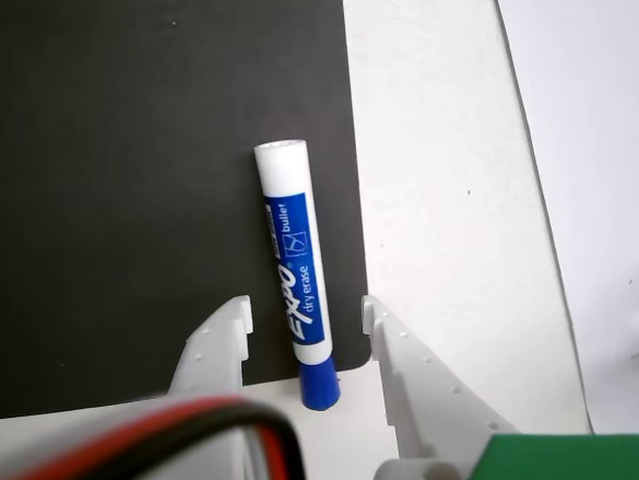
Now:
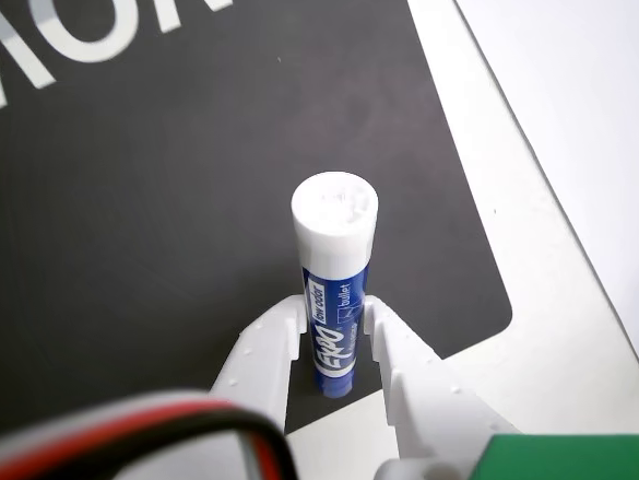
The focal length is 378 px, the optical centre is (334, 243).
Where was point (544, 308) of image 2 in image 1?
[496, 304]
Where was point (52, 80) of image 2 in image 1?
out of view
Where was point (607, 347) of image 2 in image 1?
[552, 354]
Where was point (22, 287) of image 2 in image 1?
out of view
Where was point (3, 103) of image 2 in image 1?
out of view
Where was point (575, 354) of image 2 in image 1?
[516, 355]
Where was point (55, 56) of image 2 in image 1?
out of view
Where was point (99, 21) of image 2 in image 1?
out of view
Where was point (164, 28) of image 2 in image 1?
out of view
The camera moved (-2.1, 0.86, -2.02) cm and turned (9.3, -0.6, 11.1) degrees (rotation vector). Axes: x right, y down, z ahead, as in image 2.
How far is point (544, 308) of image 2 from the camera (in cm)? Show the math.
Match in image 1: (496, 304)
Lens distortion: small
Without the rotation = (496, 304) rotated by (-9.3, 0.6, -11.1) degrees = (521, 335)
Shift in y = 335 - 308 = 27 px
Pixels from centre = 335 - 243 = 92 px
Depth = (focal length · move down - pixels from centre · move ahead) / shift = (378 · 0.86 - 92 · (-2.02)) / 27 = (325.08 - (-185.84)) / 27 = 510.92 / 27 = 18.9 cm
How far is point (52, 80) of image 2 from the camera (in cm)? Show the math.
Match in image 1: out of view, so can't triangulate
Depth ≈ 13.8 cm
